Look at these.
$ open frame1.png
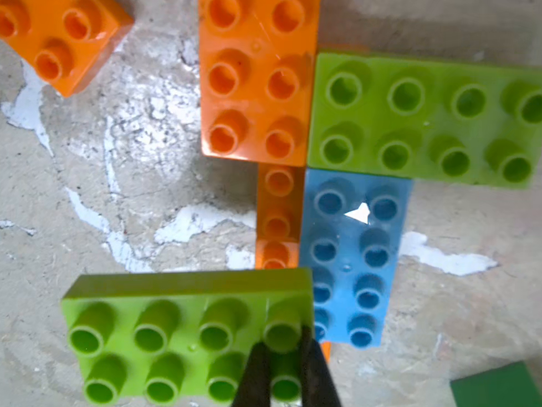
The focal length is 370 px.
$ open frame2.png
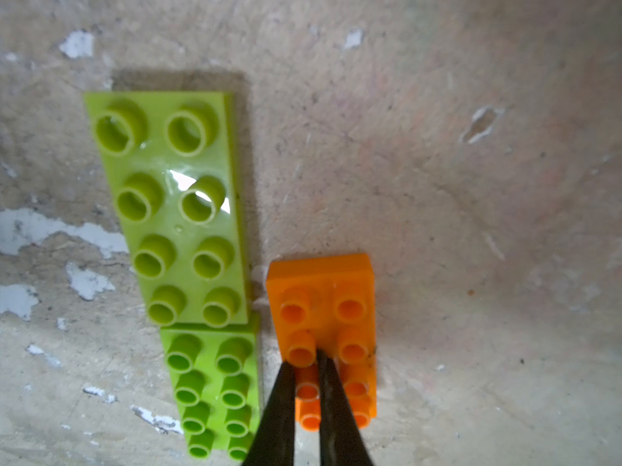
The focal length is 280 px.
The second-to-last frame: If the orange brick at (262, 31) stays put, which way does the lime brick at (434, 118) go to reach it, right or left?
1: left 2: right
1
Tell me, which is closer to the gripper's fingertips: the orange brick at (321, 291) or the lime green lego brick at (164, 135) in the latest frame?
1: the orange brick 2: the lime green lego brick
1
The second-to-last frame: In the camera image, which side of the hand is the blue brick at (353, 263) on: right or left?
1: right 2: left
1
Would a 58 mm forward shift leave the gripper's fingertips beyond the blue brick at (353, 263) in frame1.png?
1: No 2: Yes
2
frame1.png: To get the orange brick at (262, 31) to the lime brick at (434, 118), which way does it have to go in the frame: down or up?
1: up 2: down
2
